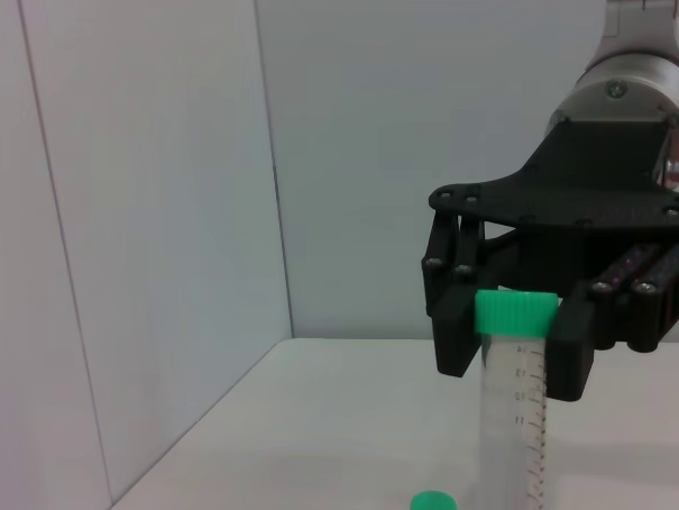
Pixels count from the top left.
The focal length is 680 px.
Prompt: Pixel (658, 30) — depth (mm)? Just the number.
Response: 312

Prompt: Is pixel (517, 101) more than 1000 mm from where the picture was taken?
Response: no

Prompt: I want to know how far pixel (176, 17) is from pixel (517, 101). Answer in mm. Just the number.
Response: 363

Prompt: I'd like the distance from the camera to pixel (128, 240). Answer in mm. Just the number.
Response: 560

Prompt: how far pixel (585, 398) from pixel (398, 479)
Answer in mm. Just the number.
Response: 219

